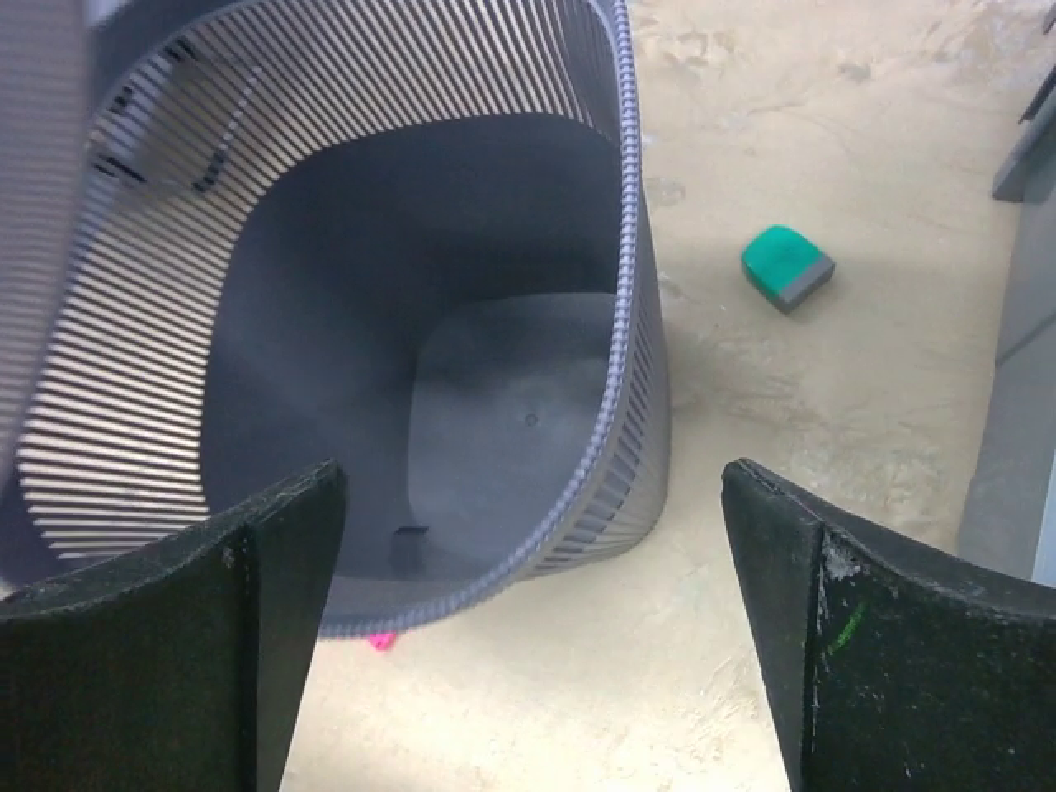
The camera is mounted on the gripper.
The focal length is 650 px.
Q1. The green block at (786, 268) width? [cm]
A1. Around 5.4 centimetres

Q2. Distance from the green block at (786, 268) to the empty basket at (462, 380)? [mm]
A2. Around 238 millimetres

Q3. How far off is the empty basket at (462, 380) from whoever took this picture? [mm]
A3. Around 476 millimetres

